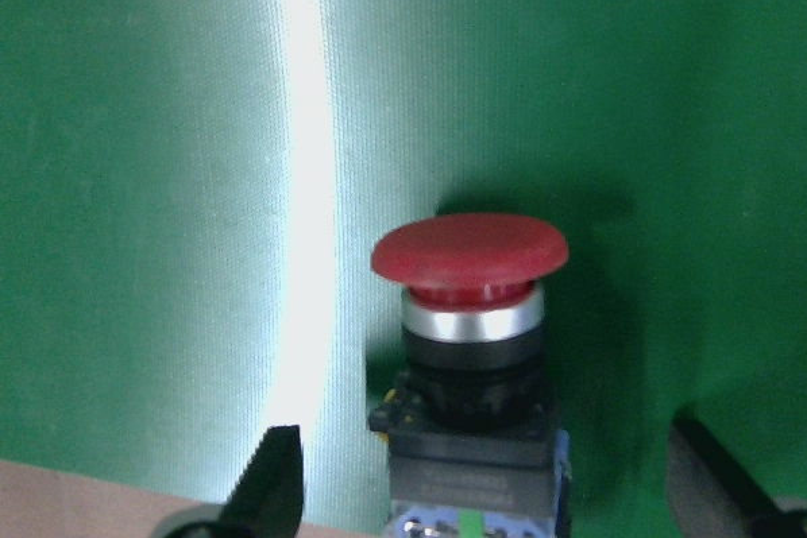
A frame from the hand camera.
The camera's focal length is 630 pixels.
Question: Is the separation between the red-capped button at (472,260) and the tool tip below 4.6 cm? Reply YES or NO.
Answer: NO

